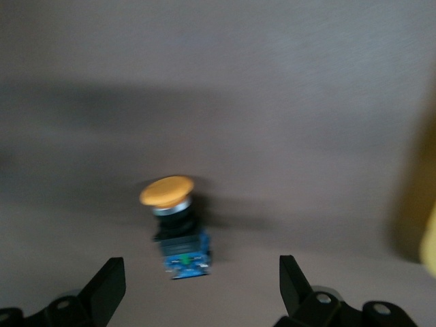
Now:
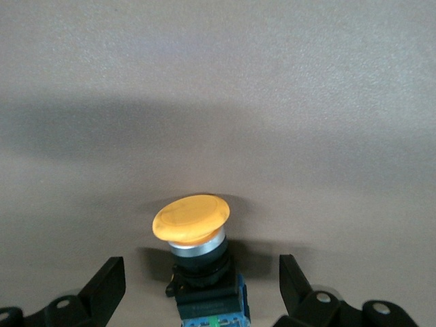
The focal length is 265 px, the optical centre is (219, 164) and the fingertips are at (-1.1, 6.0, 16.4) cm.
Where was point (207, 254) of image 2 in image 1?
[179, 212]
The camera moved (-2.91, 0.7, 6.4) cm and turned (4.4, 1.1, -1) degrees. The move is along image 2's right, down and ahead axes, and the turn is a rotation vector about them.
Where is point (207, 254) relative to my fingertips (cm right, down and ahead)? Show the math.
Match in image 1: (179, 212)
Lens distortion: small
Corrected for the turn = (179, 212) rotated by (-4.4, -1.1, 1) degrees = (172, 233)
Shift in x = 172 − 207 = -35 px
Pixels from centre = 172 − 219 = -47 px
Depth = (focal length × move right − pixels from centre × move ahead) ÷ shift = (265 × (-2.91) − (-47) × 6.4) ÷ (-35) = (-771.15 − (-300.8)) ÷ (-35) = -470.35 ÷ (-35) = 13.4 cm
Right of the camera = (x − centre x) × depth ÷ focal length = (207 − 219) × 13.4 ÷ 265 = -0.6 cm
Down from the camera = (y − centre y) × depth ÷ focal length = (254 − 164) × 13.4 ÷ 265 = 4.6 cm
From the fingertips = (right, down, depth) − fingertips = (-0.6, 4.6, 13.4) − (-1.1, 6.0, 16.4) = (0.5, -1.4, -3.0) cm
Would the fingertips close on that exact spot? maybe
